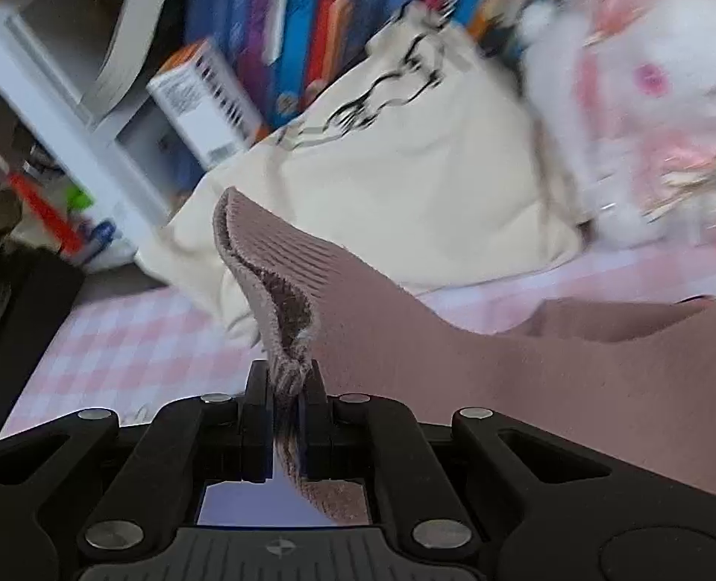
Please estimate how far the point at (542, 309) lies from the point at (678, 124). Measure in mm. Return JSON.
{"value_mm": 128}
Looking at this photo, what's the depth of the point at (649, 299)? Measure in mm. Return JSON.
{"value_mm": 299}
How far is the point at (542, 309) from me, looking through this camera? Measure in mm. Return JSON.
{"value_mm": 306}
